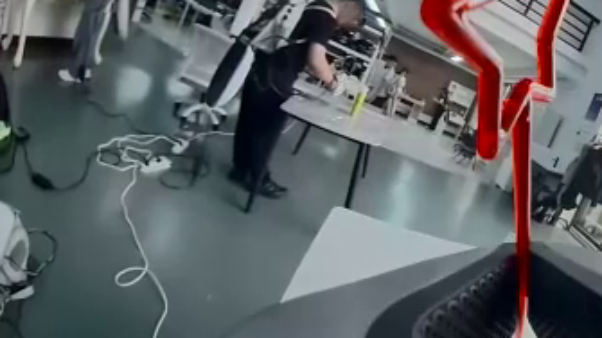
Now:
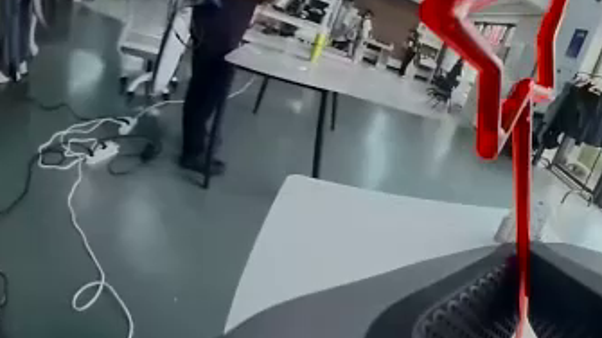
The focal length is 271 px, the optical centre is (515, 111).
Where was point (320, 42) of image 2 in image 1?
[361, 99]
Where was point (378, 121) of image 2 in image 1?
[406, 173]
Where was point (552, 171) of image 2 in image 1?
[570, 233]
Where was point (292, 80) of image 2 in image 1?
[332, 130]
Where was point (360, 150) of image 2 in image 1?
[387, 198]
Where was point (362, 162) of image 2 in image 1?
[388, 210]
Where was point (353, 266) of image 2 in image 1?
[375, 273]
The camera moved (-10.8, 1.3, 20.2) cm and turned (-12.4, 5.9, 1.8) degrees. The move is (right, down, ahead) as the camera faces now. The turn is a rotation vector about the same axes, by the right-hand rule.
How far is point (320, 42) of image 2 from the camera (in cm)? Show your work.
Match in image 1: (361, 99)
Lens distortion: too large to triangulate
Depth: about 144.0 cm
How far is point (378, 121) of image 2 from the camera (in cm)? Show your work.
Match in image 1: (406, 173)
Lens distortion: too large to triangulate
Depth: about 306.0 cm
